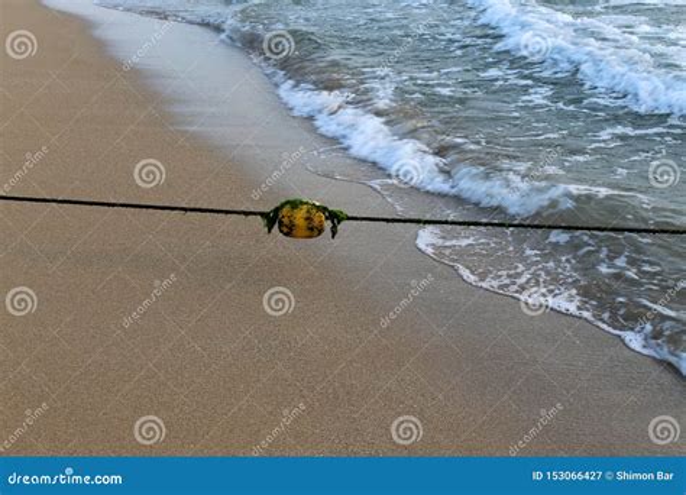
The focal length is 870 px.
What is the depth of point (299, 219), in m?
3.010
